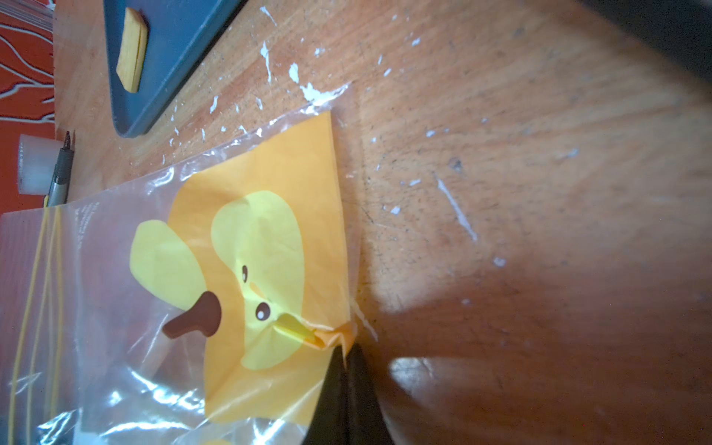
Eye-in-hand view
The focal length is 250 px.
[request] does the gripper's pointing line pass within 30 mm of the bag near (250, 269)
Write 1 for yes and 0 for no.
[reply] 0
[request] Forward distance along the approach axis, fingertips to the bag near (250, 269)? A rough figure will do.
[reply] 0.04 m
